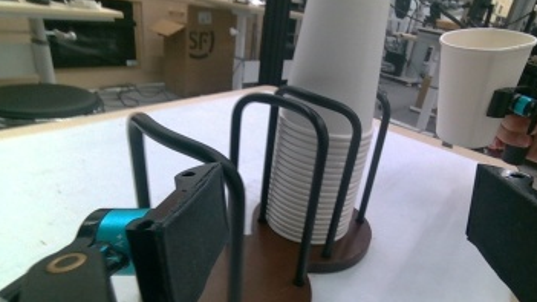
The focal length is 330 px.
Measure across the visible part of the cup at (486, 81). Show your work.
Actual span: about 10.5 cm
Opposite edges: (484, 146), (488, 28)
Span in the image = sqrt((488 - 484)^2 + (146 - 28)^2) = 118 px
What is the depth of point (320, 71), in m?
0.22
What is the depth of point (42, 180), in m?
0.30
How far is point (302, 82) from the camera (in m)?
0.23
